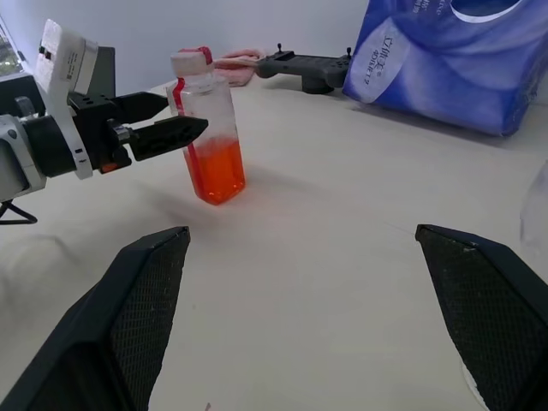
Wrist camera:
How far into the scene is point (159,196), counting from the camera (cm)? Answer: Looks like 41.2 centimeters.
In this image, is the bottle seen at (210,128) over 70 centimeters away from the camera? Answer: No.
How much distance separates the camera from point (295,266) (cm)? Answer: Depth: 29.4 centimeters.
